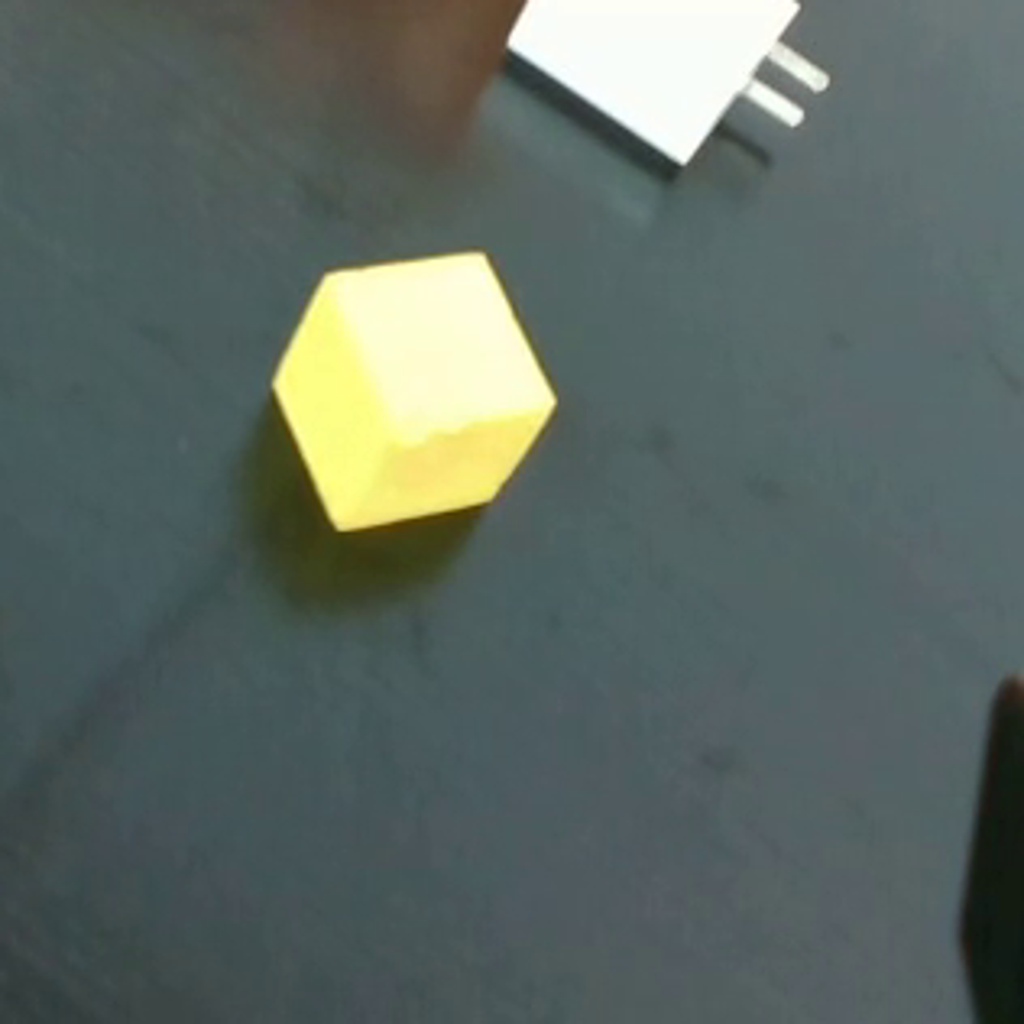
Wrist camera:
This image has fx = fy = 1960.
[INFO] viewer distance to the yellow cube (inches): 14.0
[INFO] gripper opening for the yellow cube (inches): 1.9
